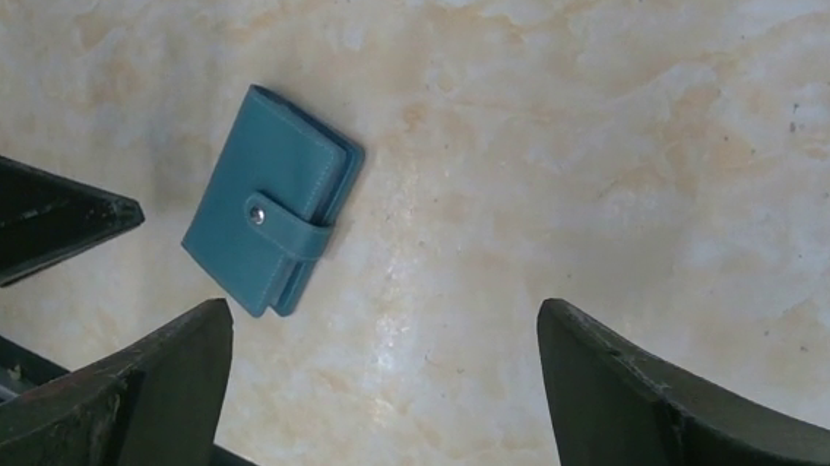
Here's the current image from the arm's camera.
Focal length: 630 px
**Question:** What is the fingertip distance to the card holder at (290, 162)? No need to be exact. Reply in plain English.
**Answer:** 19 cm.

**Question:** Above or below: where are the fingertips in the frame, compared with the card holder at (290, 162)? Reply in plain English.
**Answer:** In the frame, the fingertips are below the card holder at (290, 162).

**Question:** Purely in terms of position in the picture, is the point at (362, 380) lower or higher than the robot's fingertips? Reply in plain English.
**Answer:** In the picture, the point at (362, 380) appears lower than the robot's fingertips.

